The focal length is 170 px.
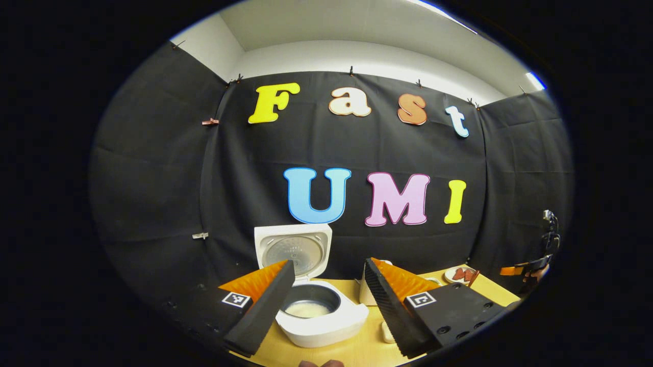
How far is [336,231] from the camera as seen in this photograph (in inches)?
31.28

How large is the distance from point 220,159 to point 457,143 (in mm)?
1502

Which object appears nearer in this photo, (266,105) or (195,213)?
(195,213)

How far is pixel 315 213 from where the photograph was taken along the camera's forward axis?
2.613 feet

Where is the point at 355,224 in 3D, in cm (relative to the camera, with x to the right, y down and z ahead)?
(15.0, 22.1, 79.5)

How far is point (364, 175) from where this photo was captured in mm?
800

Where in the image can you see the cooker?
[319, 318]

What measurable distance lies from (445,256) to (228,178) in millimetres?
1452

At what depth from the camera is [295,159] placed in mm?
805

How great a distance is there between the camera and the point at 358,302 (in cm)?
52.2

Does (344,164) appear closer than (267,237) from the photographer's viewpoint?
No

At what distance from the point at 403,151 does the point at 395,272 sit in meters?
0.837

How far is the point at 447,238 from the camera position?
77.5cm

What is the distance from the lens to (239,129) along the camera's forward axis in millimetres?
806

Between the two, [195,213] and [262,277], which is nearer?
[262,277]

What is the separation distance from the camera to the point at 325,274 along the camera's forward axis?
0.786 metres

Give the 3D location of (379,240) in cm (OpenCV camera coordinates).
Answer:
(28.4, 32.6, 78.7)

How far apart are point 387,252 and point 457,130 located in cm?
101.2
